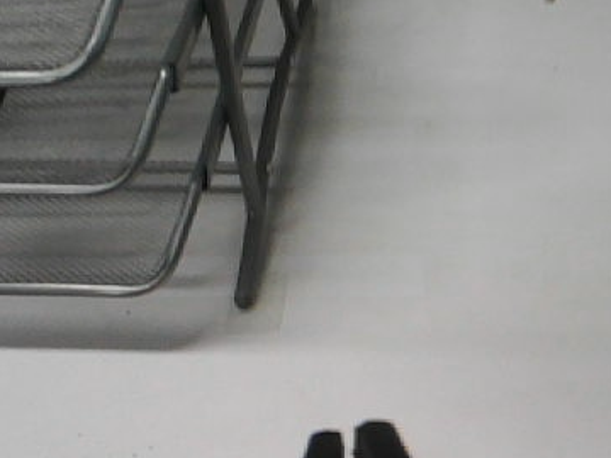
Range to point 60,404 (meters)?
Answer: 0.420 m
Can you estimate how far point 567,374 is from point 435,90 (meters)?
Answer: 0.226 m
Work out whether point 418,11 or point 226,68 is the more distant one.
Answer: point 418,11
